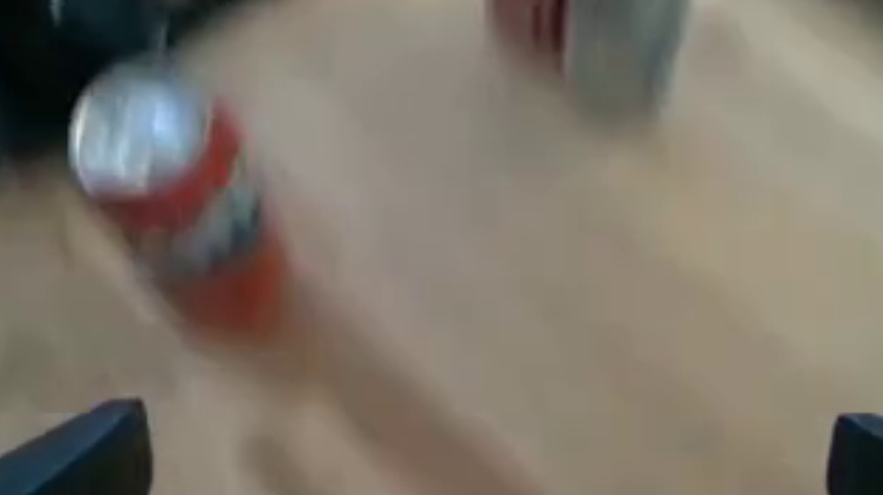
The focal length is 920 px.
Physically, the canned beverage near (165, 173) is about 13 centimetres in length.
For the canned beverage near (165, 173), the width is 5 centimetres.
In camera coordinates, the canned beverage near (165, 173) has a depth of 33 centimetres.
